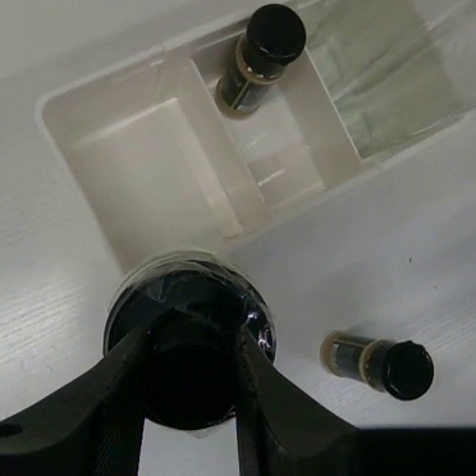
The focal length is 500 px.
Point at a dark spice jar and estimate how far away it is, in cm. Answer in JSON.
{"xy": [271, 41], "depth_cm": 32.7}
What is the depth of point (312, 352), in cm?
44.5
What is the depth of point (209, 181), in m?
0.42
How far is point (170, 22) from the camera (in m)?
0.42
